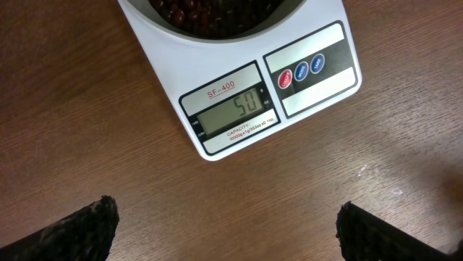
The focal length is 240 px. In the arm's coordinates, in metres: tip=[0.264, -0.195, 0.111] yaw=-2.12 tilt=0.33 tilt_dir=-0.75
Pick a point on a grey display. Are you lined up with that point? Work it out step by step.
Grey display: pixel (239, 111)
Going straight down, the gripper lands at: (222, 155)
Offset right in the picture ≈ 0.013 m
Offset up in the picture ≈ 0.036 m
Picture right, in the arm's axes = (cos(yaw), sin(yaw)) = (cos(-2.12), sin(-2.12)) = (-0.522, -0.853)
Picture up, in the arm's axes = (-sin(yaw), cos(yaw)) = (0.853, -0.522)
Move = offset right × picture right + offset up × picture up = 0.013 × (-0.522, -0.853) + 0.036 × (0.853, -0.522) = (0.024, -0.030) m
New position = tip + move = (0.264, -0.195) + (0.024, -0.030) = (0.288, -0.225) m
Length of the move = √(0.024² + (-0.030)²) = 0.038 m
Lined up (within 0.02 m)? 0.038 ≥ 0.02, so no
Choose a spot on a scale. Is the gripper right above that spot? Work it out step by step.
Scale: pixel (311, 90)
Going straight down, the gripper lands at: (222, 155)
Offset right in the picture ≈ 0.073 m
Offset up in the picture ≈ 0.054 m
Picture right, in the arm's axes = (cos(yaw), sin(yaw)) = (cos(-2.12), sin(-2.12)) = (-0.522, -0.853)
Picture up, in the arm's axes = (-sin(yaw), cos(yaw)) = (0.853, -0.522)
Move = offset right × picture right + offset up × picture up = 0.073 × (-0.522, -0.853) + 0.054 × (0.853, -0.522) = (0.008, -0.090) m
New position = tip + move = (0.264, -0.195) + (0.008, -0.090) = (0.272, -0.285) m
Length of the move = √(0.008² + (-0.090)²) = 0.090 m
Lined up (within 0.02 m)? 0.090 ≥ 0.02, so no
